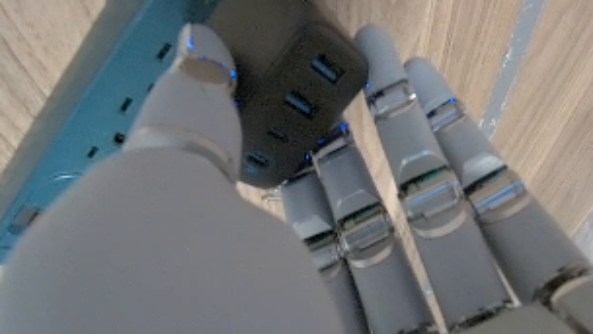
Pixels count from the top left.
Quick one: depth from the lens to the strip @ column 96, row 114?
The camera is 0.190 m from the strip @ column 96, row 114.
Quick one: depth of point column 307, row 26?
The camera is 0.116 m from point column 307, row 26.
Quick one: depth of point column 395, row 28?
The camera is 0.254 m from point column 395, row 28.
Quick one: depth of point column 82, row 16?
The camera is 0.202 m from point column 82, row 16.
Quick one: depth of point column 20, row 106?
The camera is 0.221 m from point column 20, row 106.
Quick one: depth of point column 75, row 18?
The camera is 0.202 m from point column 75, row 18.
